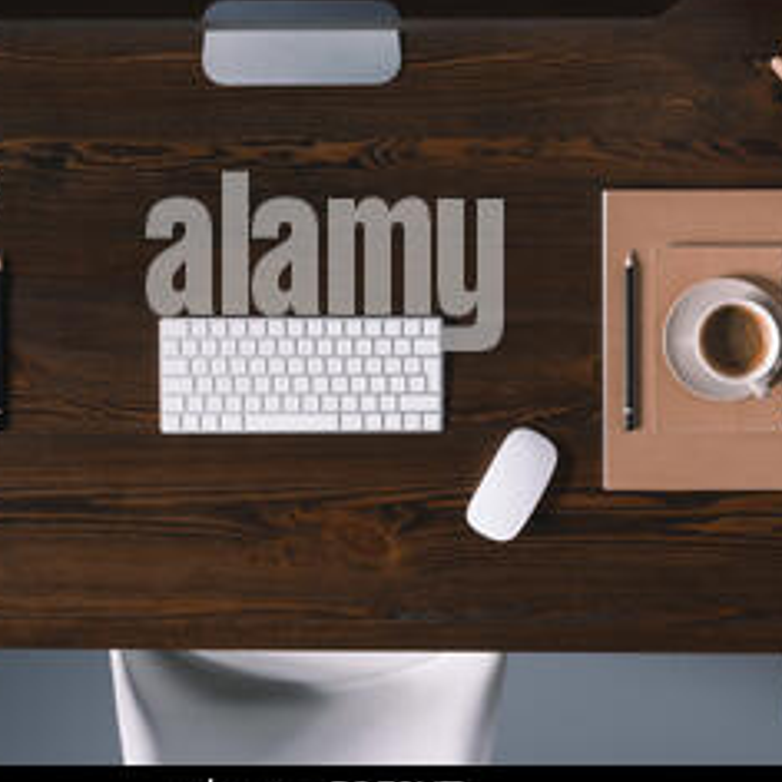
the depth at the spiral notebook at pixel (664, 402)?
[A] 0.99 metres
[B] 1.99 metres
A
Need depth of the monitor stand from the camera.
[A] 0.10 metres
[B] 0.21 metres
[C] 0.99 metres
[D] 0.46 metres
C
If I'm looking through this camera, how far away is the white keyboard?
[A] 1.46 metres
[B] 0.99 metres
B
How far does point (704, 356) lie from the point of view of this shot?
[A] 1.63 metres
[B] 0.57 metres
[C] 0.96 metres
C
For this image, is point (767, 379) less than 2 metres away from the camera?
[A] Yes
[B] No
A
